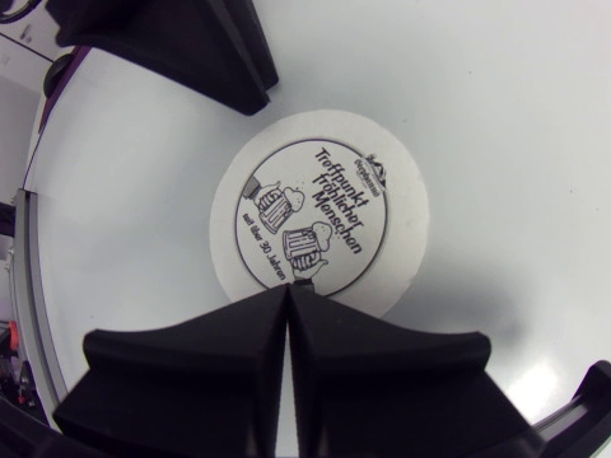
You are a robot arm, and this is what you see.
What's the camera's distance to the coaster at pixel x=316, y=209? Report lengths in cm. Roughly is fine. 12
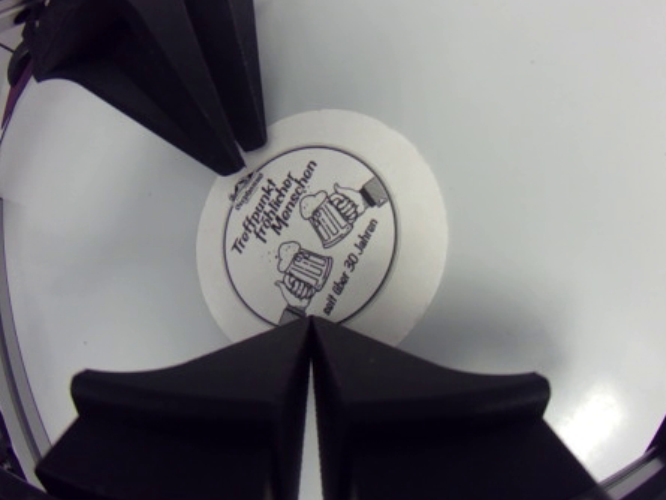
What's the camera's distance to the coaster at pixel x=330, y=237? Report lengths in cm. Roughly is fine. 12
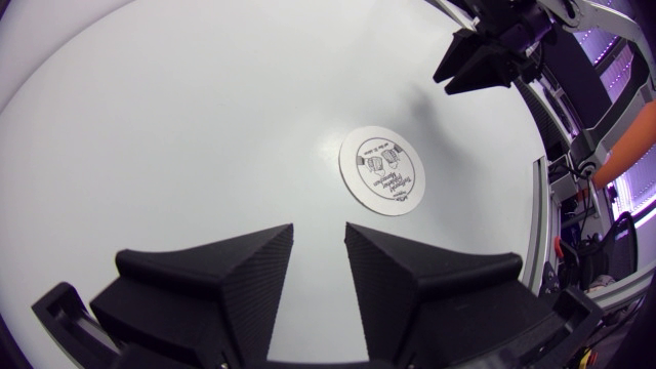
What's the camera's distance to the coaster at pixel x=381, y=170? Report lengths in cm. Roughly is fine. 23
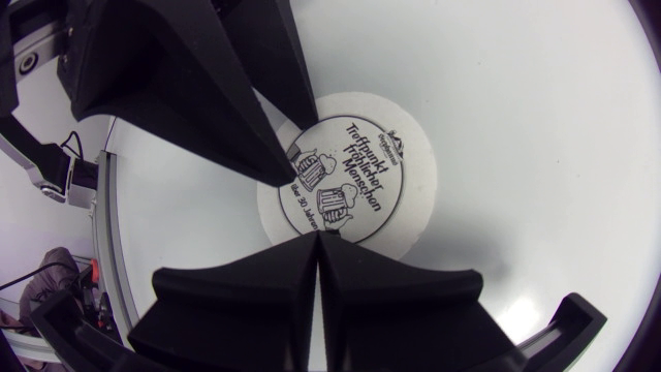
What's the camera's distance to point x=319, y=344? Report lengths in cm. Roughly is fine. 10
